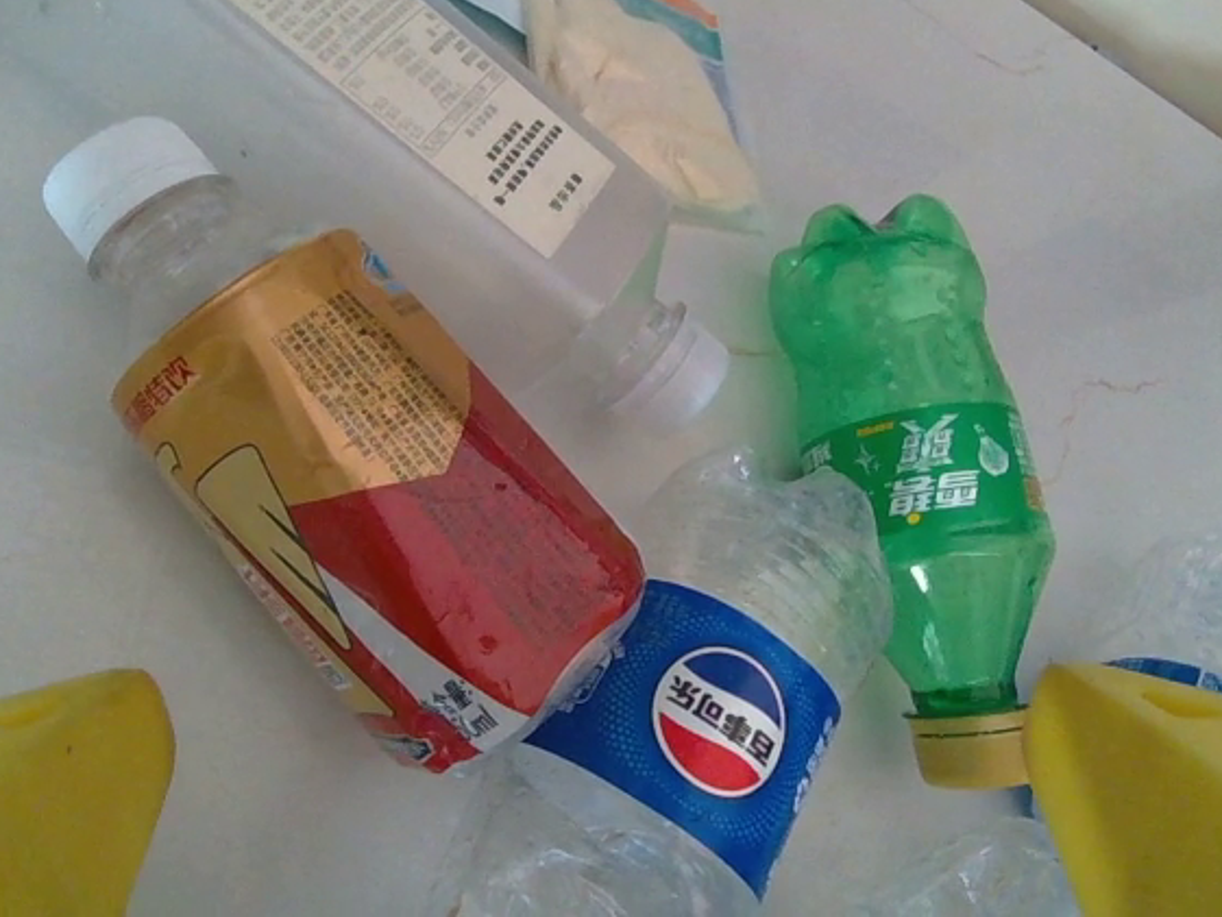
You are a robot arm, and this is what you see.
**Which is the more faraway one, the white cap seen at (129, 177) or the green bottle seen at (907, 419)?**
the green bottle

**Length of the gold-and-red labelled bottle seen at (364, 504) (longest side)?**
about 13 cm

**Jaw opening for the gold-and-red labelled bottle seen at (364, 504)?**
about 6 cm

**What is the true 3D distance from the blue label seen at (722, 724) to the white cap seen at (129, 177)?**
about 15 cm

